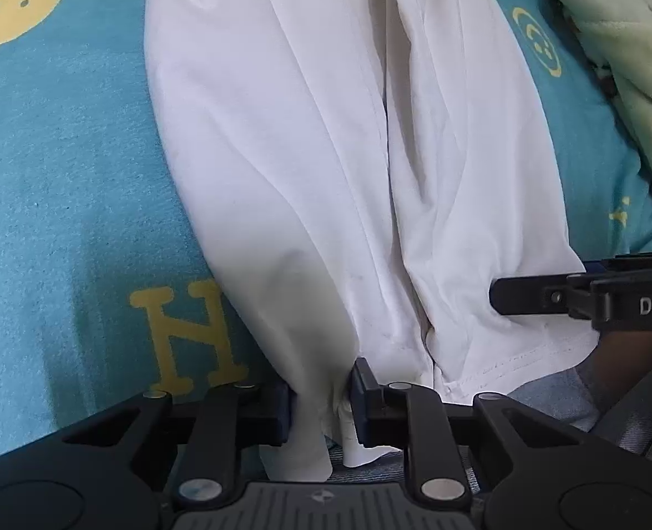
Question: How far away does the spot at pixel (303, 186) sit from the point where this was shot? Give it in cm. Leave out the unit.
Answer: 15.1

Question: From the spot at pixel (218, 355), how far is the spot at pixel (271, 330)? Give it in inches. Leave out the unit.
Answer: 1.5

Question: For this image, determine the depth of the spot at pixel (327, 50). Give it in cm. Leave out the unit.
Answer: 18.0

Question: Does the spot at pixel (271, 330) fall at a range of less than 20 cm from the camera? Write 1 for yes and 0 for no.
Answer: 1

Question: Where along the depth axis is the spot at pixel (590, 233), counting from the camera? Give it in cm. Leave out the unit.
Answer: 27.1

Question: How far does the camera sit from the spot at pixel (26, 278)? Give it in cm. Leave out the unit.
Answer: 13.3

